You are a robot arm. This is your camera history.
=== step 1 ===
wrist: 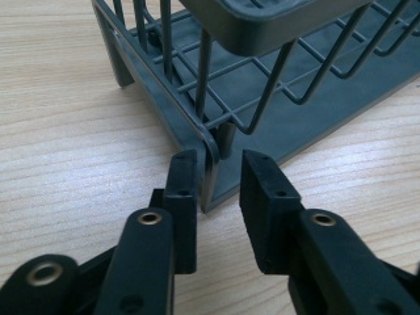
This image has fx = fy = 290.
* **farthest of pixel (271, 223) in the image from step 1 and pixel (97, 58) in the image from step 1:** pixel (97, 58) in the image from step 1
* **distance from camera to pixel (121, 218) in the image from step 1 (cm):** 13.4
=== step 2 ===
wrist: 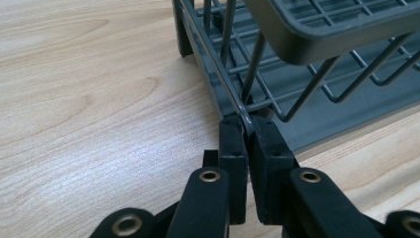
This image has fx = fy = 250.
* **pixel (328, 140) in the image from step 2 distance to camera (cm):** 14.9
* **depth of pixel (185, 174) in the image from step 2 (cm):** 14.0
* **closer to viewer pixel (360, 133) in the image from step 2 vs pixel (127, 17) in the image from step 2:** pixel (360, 133) in the image from step 2
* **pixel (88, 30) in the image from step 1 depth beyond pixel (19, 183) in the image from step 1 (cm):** 5.5
